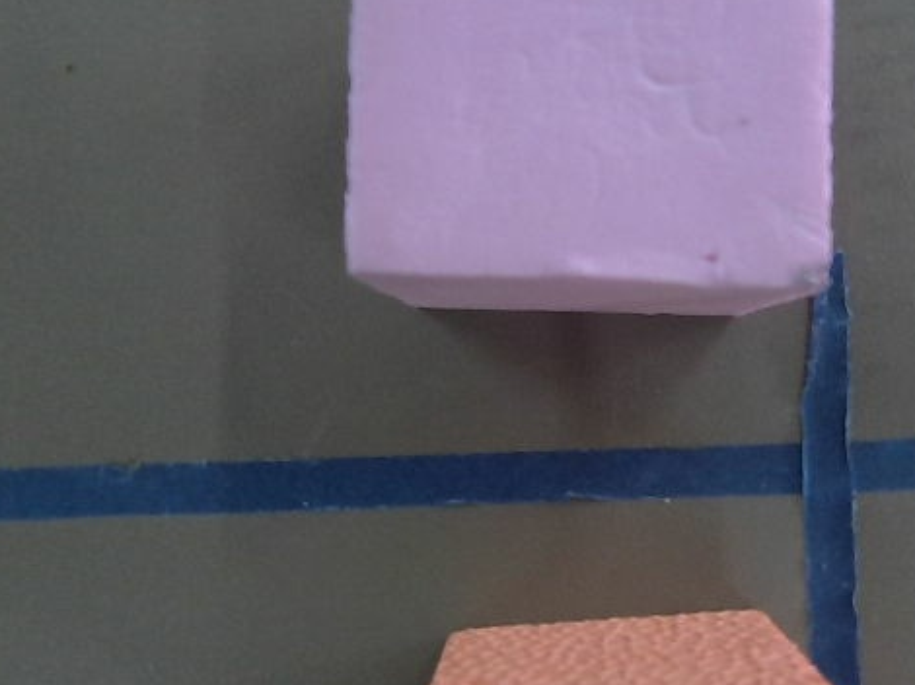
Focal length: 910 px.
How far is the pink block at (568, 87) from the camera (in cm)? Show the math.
Physical span ≈ 6.1 cm
Edge pixels: (354, 86), (831, 89)
Span in the image = √((831 - 354)² + (89 - 86)²) = 477 px
Distance = focal length · physical span / span in the image = 910 · 6.1 / 477 = 11.6 cm
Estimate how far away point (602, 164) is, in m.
0.116
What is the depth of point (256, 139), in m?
0.173
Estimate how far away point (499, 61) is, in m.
0.115
